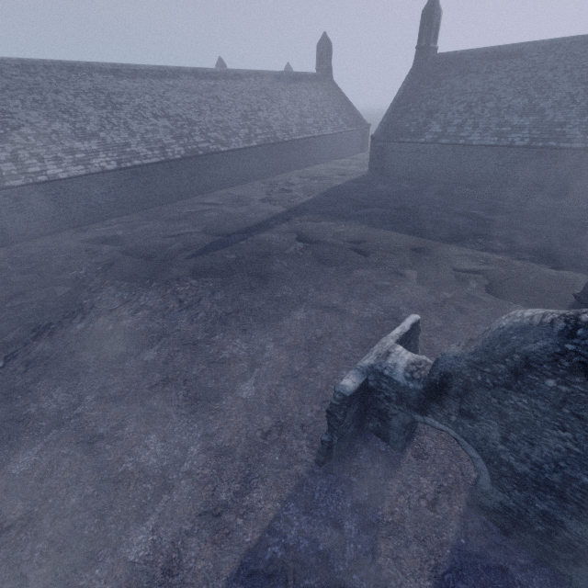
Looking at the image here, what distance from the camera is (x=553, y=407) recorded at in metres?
3.47

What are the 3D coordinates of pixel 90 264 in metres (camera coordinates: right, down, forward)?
(-9.62, -1.41, 13.90)

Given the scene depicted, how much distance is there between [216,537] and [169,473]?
60.6 inches

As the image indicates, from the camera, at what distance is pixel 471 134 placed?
22234mm

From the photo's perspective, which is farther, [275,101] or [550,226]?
[275,101]

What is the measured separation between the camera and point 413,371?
5.13 metres

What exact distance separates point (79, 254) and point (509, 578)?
1871 centimetres

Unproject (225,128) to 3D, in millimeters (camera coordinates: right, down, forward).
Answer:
(-6006, -14551, 25797)

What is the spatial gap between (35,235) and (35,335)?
11529mm

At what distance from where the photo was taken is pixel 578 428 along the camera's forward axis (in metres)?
3.37

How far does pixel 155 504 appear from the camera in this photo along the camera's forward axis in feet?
17.4

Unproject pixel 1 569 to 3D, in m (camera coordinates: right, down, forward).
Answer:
(-4.62, 4.35, 4.64)

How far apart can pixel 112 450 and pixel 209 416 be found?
201cm

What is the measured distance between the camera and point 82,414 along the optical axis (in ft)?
22.9

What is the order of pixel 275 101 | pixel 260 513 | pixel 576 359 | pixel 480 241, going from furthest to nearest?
pixel 275 101 → pixel 480 241 → pixel 260 513 → pixel 576 359

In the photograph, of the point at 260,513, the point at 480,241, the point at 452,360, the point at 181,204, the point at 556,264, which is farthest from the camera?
the point at 181,204

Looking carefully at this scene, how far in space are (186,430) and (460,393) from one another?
5523 millimetres

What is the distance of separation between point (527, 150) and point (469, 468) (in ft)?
77.0

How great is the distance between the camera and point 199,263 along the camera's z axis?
13.5 metres

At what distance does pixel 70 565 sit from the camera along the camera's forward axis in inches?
183

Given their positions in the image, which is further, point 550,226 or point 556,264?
point 550,226

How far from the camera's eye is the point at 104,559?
469 centimetres

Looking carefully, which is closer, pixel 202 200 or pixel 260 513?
pixel 260 513
